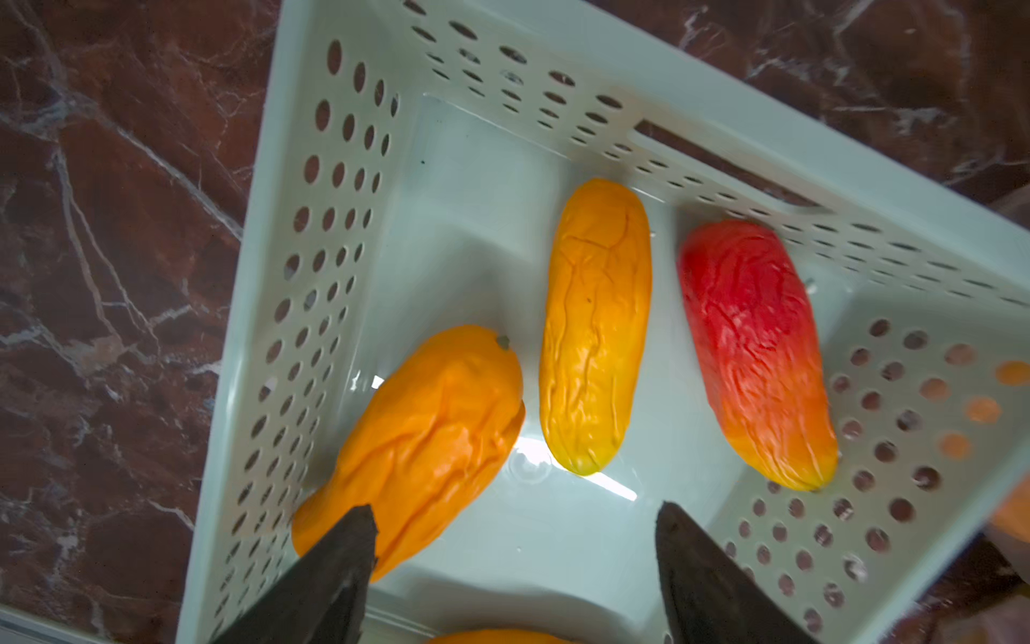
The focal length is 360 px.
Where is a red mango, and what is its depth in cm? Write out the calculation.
Location: (751, 350)
Endpoints: (725, 220), (795, 489)
Size in the image = sqrt((795 - 725)^2 + (489 - 220)^2) = 278 px
True size ≈ 12.0 cm
Distance from the camera = focal length * true size / size in the image = 360 * 12.0 / 278 = 15.5 cm
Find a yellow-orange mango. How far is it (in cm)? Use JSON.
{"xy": [597, 329], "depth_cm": 14.6}
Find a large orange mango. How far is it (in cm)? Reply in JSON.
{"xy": [423, 446], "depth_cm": 14.5}
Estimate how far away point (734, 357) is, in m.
0.151
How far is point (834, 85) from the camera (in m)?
0.163
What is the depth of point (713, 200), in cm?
14.9
